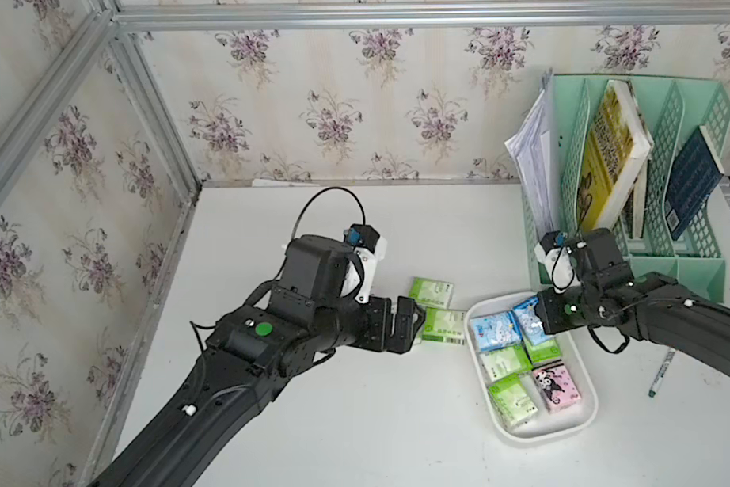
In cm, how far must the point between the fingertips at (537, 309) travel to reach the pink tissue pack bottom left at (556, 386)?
12.5
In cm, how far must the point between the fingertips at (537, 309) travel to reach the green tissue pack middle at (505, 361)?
9.9
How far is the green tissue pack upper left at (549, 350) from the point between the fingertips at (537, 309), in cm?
6.9
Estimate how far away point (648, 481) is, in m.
0.848
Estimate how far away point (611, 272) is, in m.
0.745
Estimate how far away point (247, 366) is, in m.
0.507
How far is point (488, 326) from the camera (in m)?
0.940
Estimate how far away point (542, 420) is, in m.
0.897
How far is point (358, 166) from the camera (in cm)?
123.2
